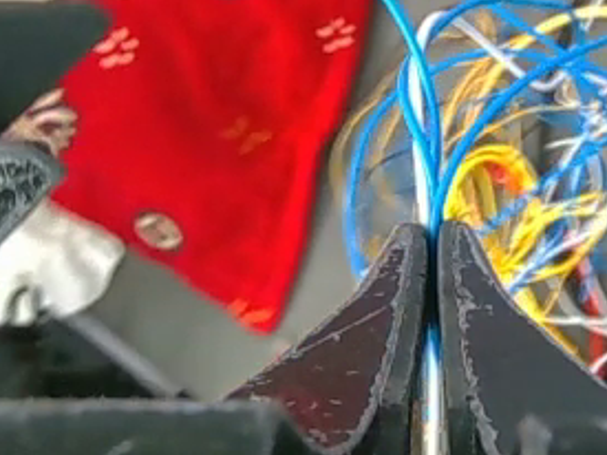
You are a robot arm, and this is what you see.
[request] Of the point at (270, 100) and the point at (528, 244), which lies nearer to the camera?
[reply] The point at (528, 244) is closer to the camera.
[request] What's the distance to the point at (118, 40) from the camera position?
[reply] It's about 56.7 centimeters away.
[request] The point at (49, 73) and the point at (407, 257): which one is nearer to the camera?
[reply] The point at (407, 257) sits closer.
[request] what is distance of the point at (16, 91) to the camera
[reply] It's 32.6 centimeters away.
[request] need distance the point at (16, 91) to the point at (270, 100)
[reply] Around 27.7 centimeters.
